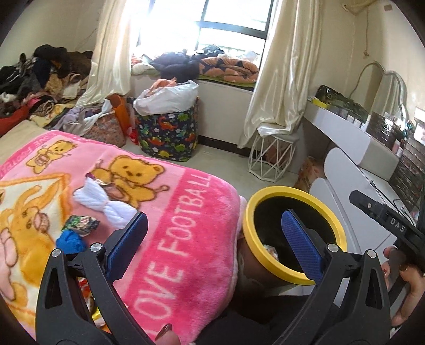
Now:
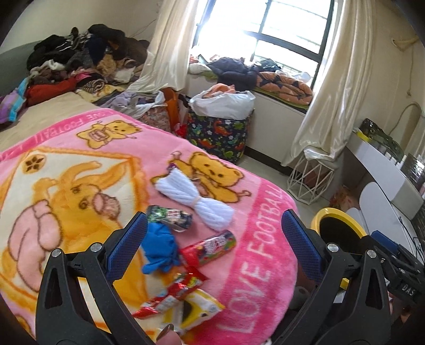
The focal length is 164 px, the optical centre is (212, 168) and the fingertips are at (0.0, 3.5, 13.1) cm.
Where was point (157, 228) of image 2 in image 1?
[67, 235]
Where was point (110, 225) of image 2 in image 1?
[42, 238]
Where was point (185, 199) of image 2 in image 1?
[96, 205]
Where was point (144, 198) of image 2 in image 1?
[68, 210]
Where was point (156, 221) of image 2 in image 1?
[68, 229]
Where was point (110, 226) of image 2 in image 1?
[43, 239]
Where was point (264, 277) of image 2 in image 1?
[175, 278]
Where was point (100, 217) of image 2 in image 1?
[37, 233]
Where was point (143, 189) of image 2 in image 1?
[66, 203]
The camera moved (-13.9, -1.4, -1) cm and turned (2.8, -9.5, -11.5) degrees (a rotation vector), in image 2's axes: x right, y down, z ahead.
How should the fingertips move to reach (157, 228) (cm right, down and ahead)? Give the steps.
In image 1: (67, 235)
Lens distortion: too large to triangulate
Depth by eye ≈ 20.4 cm
Right of the camera ≈ -7.5 cm
Down from the camera ≈ 8.2 cm
From the fingertips = (right, down, depth) − fingertips = (-7.5, 8.2, 20.4) − (0.0, 3.5, 13.1) = (-7.5, 4.7, 7.3) cm
If I closed now, would that point be between the fingertips? no
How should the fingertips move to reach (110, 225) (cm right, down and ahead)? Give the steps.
In image 1: (42, 238)
Lens distortion: too large to triangulate
Depth by eye ≈ 20.1 cm
Right of the camera ≈ -15.4 cm
Down from the camera ≈ 8.6 cm
From the fingertips = (right, down, depth) − fingertips = (-15.4, 8.6, 20.1) − (0.0, 3.5, 13.1) = (-15.4, 5.1, 7.0) cm
If I closed now, would that point be between the fingertips? no
